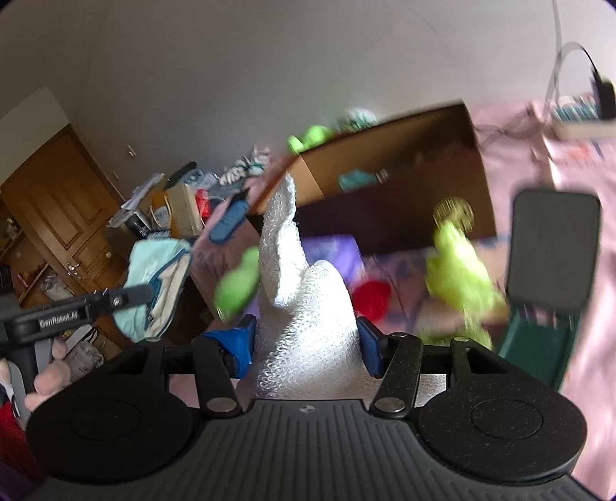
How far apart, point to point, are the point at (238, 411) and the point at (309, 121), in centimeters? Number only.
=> 89.5
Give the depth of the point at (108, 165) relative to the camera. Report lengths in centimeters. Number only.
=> 186.8
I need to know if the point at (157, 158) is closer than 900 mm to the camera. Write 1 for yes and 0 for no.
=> 0
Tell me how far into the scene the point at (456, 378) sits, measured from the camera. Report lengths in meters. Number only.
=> 0.062
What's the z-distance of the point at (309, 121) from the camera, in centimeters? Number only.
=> 83.5
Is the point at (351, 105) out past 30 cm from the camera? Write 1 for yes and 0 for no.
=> 1
